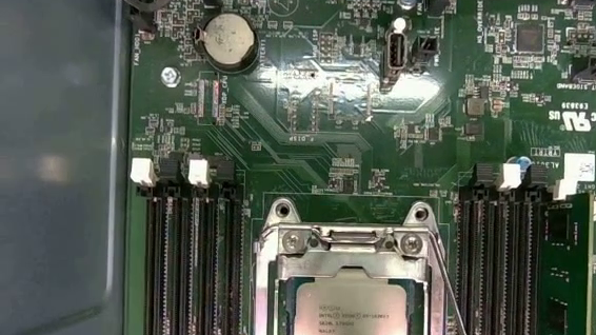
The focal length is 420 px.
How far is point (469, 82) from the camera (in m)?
0.171
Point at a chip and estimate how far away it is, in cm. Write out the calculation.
Location: (530, 35)
Edge pixels: (516, 37), (544, 38)
Size in the image = √((544 − 516)² + (38 − 37)²) = 28 px
Actual size ≈ 1.2 cm
Depth = focal length × actual size / size in the image = 420 × 1.2 / 28 = 18.0 cm
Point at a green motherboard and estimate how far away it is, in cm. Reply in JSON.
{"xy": [333, 133], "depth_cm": 16.9}
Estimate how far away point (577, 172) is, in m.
0.172
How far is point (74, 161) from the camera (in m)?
0.136
